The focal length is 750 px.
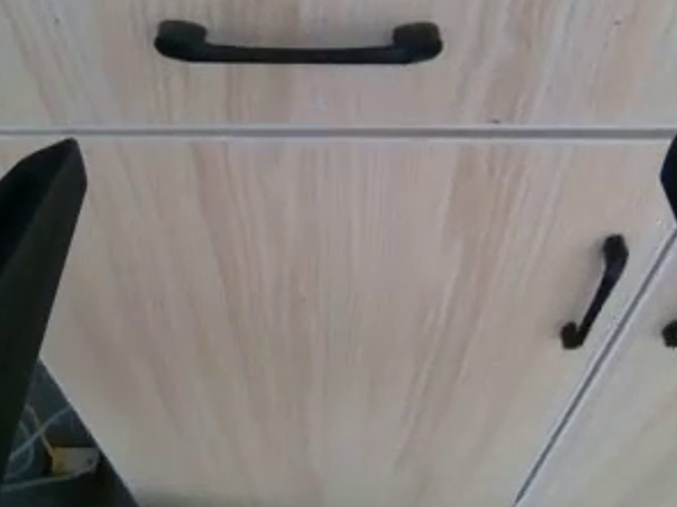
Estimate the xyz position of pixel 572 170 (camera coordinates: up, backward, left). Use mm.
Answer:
(48, -432, -134)

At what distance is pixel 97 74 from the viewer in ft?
1.186

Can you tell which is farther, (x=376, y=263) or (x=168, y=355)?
(x=168, y=355)

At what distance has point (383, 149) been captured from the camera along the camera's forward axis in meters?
0.414

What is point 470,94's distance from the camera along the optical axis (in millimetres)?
379

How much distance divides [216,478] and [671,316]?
0.550 meters

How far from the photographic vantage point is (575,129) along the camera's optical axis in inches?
15.90

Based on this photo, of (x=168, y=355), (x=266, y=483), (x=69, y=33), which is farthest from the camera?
(x=266, y=483)

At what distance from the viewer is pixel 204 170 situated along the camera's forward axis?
0.424 m

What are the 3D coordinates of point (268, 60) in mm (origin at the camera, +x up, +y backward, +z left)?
(89, -343, 32)

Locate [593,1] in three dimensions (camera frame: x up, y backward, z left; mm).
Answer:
(113, -333, -114)

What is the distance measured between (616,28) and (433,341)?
0.322 meters

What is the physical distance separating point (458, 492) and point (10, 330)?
3.017ft

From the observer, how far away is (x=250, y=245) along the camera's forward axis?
491 millimetres

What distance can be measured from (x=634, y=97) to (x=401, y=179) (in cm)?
13.2

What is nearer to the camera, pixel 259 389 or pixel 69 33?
pixel 69 33

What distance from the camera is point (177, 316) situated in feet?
1.864

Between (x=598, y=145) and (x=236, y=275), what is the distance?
250 mm

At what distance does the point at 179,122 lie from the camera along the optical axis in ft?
1.283

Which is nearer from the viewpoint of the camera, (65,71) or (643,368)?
(65,71)

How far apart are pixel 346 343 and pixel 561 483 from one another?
0.431m

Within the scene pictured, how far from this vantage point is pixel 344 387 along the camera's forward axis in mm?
682

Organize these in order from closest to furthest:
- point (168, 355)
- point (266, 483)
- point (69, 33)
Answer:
1. point (69, 33)
2. point (168, 355)
3. point (266, 483)
